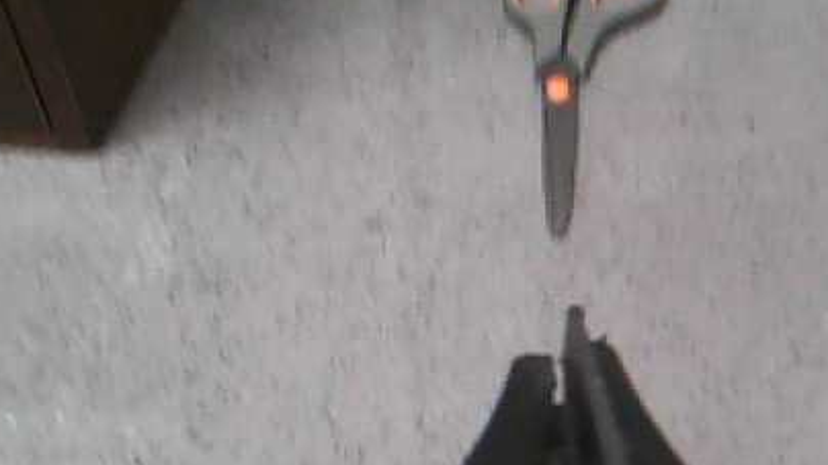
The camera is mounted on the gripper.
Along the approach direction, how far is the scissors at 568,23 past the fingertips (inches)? 14.6 in
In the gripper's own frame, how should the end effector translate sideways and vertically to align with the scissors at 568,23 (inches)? right 0.1 in / down 1.6 in
